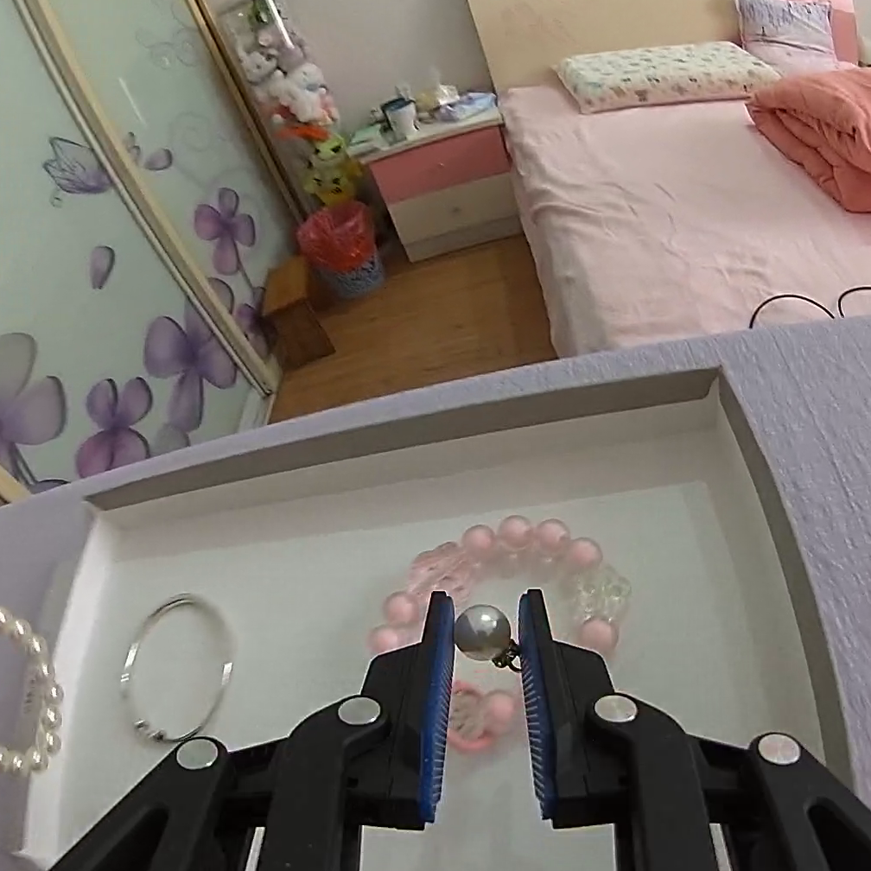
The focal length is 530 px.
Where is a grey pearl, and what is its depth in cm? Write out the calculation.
Pixel: (481, 632)
Edges: (483, 604), (483, 660)
Span in pixels = 660 - 604 = 56 px
True span ≈ 1.3 cm
Distance from the camera = focal length · true span / span in pixels = 530 · 1.3 / 56 = 12.3 cm
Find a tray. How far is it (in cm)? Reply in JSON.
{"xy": [738, 465], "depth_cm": 16.9}
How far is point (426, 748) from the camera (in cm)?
7.1
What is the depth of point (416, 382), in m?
1.41
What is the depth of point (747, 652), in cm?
14.7
